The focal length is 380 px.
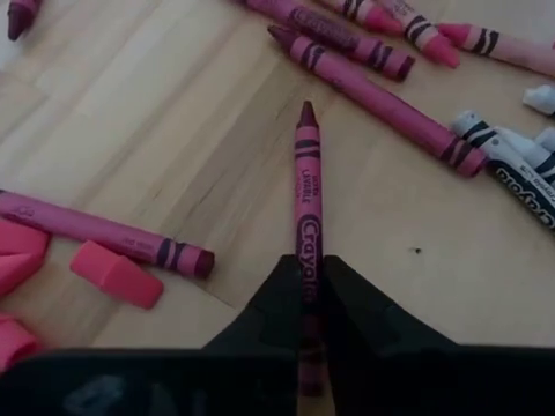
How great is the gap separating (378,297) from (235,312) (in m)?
0.045

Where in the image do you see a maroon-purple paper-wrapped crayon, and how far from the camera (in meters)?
(308, 220), 0.110 meters

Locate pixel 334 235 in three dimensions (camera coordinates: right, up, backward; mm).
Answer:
(17, -8, -115)

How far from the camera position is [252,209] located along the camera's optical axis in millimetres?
117

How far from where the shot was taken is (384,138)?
4.99 inches

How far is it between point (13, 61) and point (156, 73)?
0.176ft

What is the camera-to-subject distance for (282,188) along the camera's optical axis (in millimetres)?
120

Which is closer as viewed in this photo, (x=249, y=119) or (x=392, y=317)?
(x=392, y=317)

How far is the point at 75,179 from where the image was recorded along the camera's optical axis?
0.120 m

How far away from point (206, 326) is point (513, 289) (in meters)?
0.090

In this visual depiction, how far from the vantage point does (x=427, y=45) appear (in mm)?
138

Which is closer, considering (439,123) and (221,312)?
(221,312)

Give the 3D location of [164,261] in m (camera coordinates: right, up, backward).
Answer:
(-0.032, -0.015, -0.105)

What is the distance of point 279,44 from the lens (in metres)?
0.140

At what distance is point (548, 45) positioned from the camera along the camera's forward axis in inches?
5.54

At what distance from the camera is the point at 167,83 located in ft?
0.439

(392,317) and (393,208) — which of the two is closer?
(392,317)

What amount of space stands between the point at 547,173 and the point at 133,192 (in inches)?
5.17
